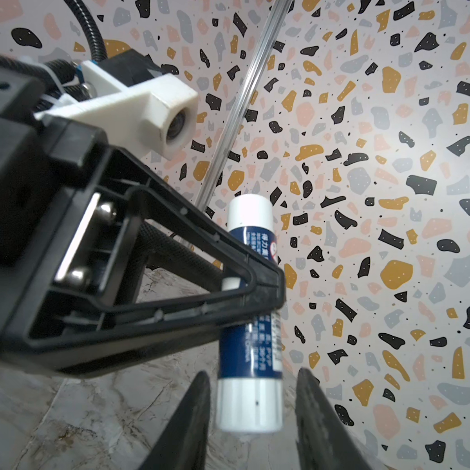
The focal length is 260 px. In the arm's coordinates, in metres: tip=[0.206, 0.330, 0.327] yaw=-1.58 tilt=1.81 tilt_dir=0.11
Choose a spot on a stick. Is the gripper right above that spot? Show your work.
Stick: at (250, 398)
Going straight down, the gripper lands at: (250, 383)
Error right in the image ≈ 0.000 m
Error up in the image ≈ -0.006 m
Image right, in the arm's axes = (cos(yaw), sin(yaw)) = (cos(-1.58), sin(-1.58)) = (-0.009, -1.000)
Image up, in the arm's axes = (-sin(yaw), cos(yaw)) = (1.000, -0.009)
Move = error right * image right + error up * image up = 0.000 * (-0.009, -1.000) + (-0.006) * (1.000, -0.009) = (-0.006, 0.000) m
New position = tip + move = (0.206, 0.330) + (-0.006, 0.000) = (0.200, 0.330) m
Distance to move = sqrt((-0.006)^2 + 0.000^2) = 0.006 m
Lined up (within 0.02 m)? 0.006 < 0.02, so yes
